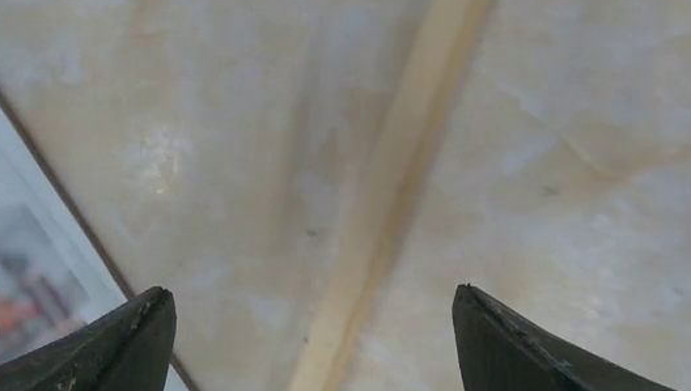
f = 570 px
Range to the point at (613,220)? (Unit: mm) No need to be exact. Just the number.
231

camera to the point at (589,332) distance pls
(Unit: mm) No need to be exact. Just the number.
237

Estimate the real-world distance between the point at (177,268) and the point at (178,281). (Unit: mm) No need to be exact. Just the number.
6

What depth would a depth sensor at the camera report for the point at (551,279)? (Unit: mm) No need to be exact. Just the number.
237

Estimate the true distance between the point at (551,279) and the point at (613,283). (Unit: mm) No need to be exact. Just the number.
24

